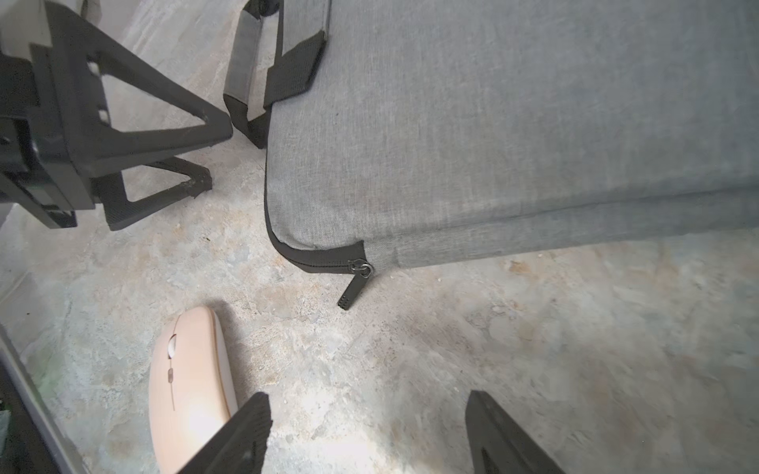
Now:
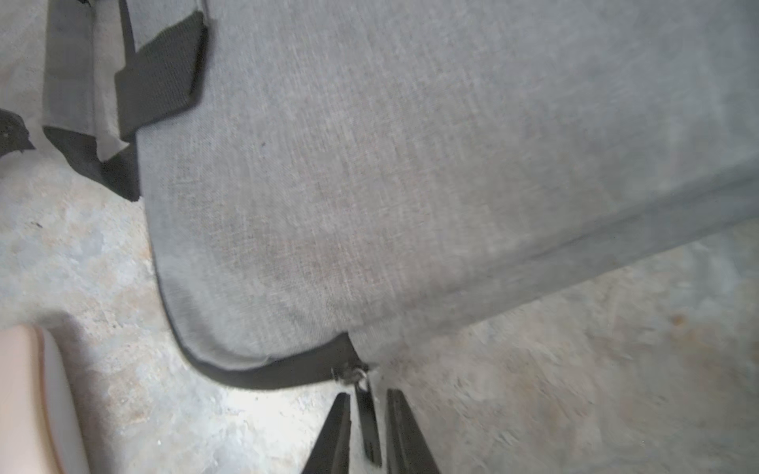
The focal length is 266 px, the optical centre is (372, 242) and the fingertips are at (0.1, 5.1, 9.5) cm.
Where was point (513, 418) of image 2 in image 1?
[586, 420]
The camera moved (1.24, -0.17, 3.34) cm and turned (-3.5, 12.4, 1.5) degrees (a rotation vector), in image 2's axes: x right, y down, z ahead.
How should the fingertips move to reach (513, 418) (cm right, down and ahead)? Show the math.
Match in image 1: (586, 420)
Lens distortion: small
With the camera's turn undone = (586, 420) rotated by (3.5, -12.4, -1.5) degrees = (502, 373)
Parallax in y = 373 − 418 = -45 px
Pixels from centre = 373 − 242 = 131 px
Depth = (focal length × move down − pixels from centre × move ahead) ÷ parallax = (266 × (-0.17) − 131 × 3.34) ÷ (-45) = (-45.22 − 437.54) ÷ (-45) = -482.76 ÷ (-45) = 10.7 cm
Right of the camera ≈ 5.7 cm
Down from the camera ≈ 6.6 cm
From the fingertips = (right, down, depth) − fingertips = (5.7, 6.6, 10.7) − (0.1, 5.1, 9.5) = (5.6, 1.5, 1.2) cm
Would the fingertips close on that exact spot? no
